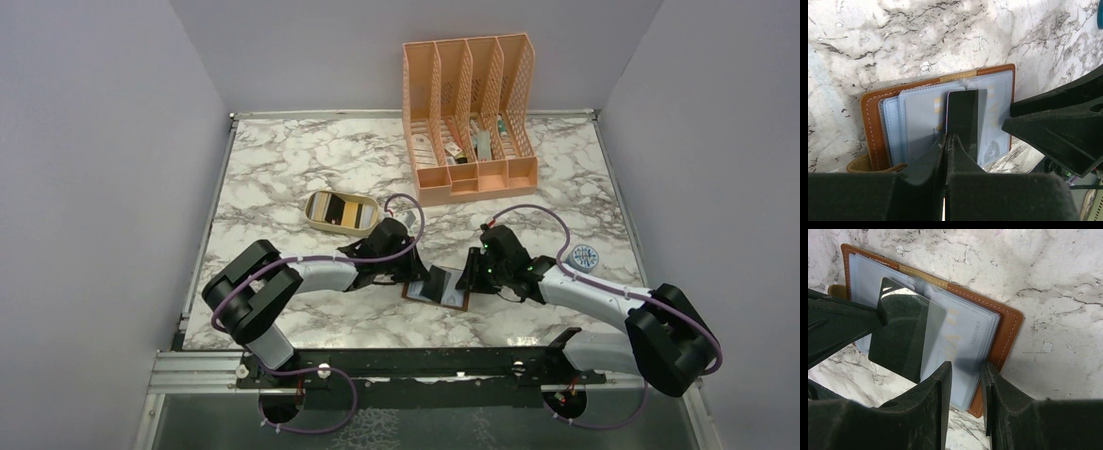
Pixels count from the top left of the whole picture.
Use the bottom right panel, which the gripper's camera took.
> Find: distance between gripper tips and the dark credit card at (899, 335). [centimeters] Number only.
6.3
